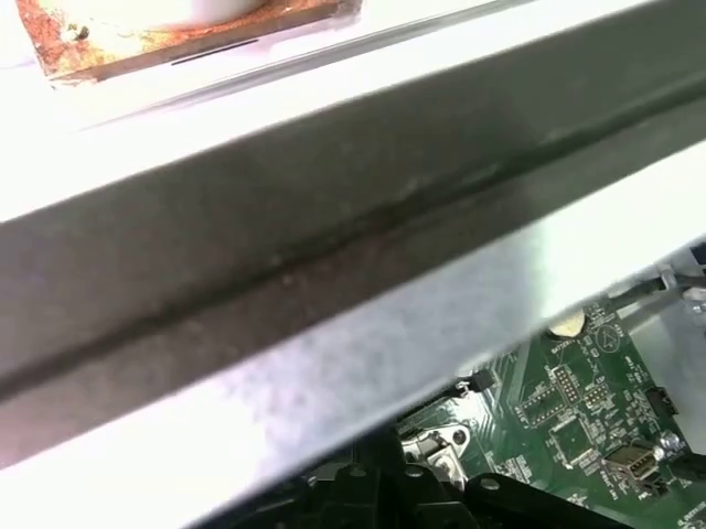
distance from the spot at (661, 432) to the spot at (556, 117) (m)?
~0.220 m.

how far away is the spot at (556, 117) from the camera in this shot
I need it in m.
~0.030 m.

I'd like to know the distance between the spot at (368, 470) and the spot at (36, 92). I need it in m.
~0.211 m.

Please tell me the depth of the spot at (36, 92) as seen from the camera. I need it in m.
~0.193 m.

Between the spot at (427, 422) and the spot at (492, 371), how far is it (m)?
~0.036 m.

The spot at (688, 490) closer than 0.13 m to the lens? Write 1 for yes and 0 for no.
0

Camera distance of the spot at (368, 470) (m)?
~0.111 m.

